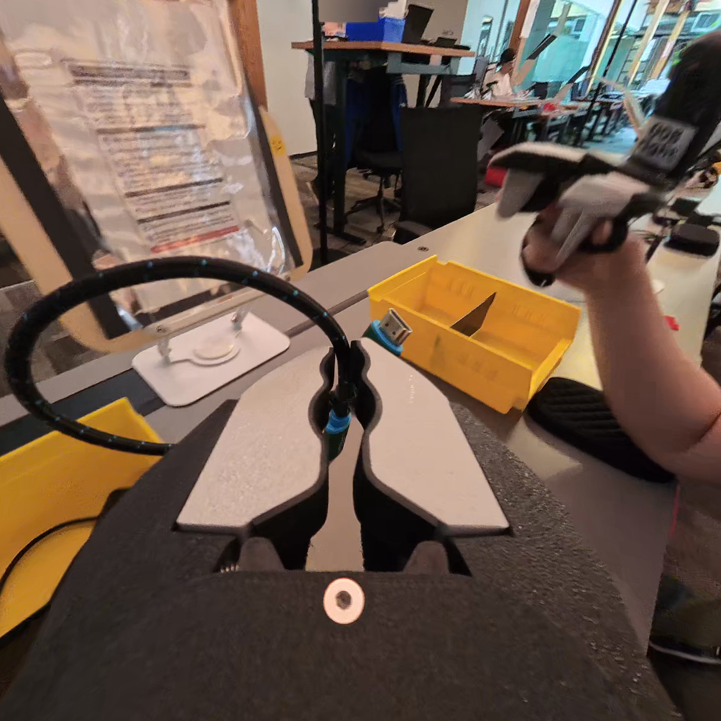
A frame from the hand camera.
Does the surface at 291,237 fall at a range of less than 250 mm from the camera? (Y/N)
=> N.
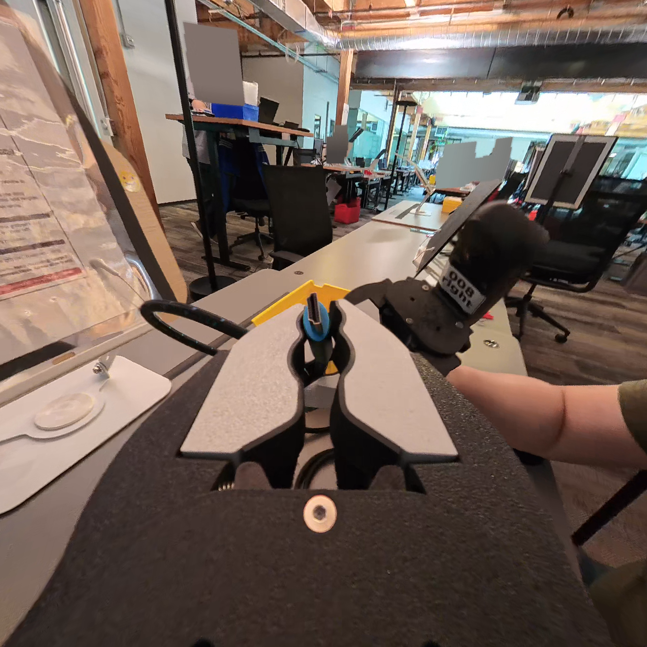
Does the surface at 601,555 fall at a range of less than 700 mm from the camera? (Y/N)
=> N.
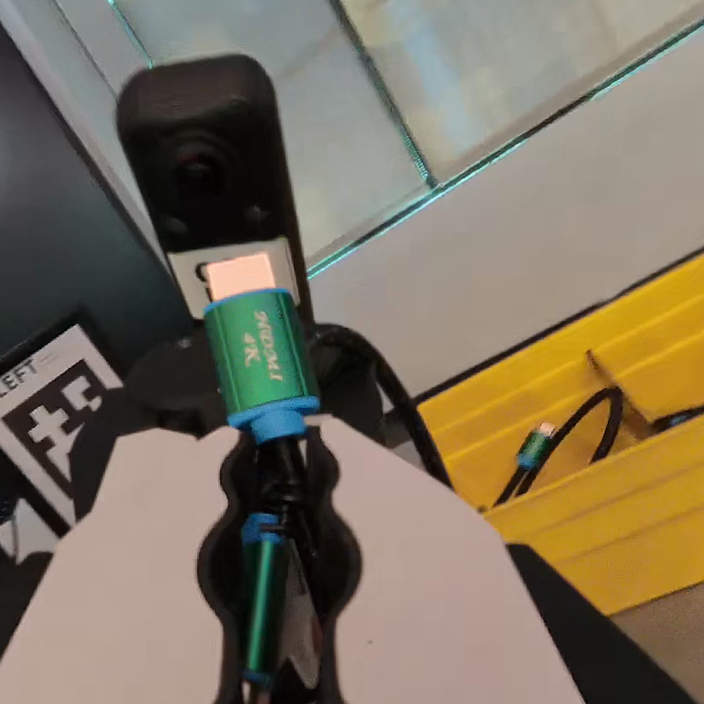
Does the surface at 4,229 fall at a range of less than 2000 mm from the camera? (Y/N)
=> Y.
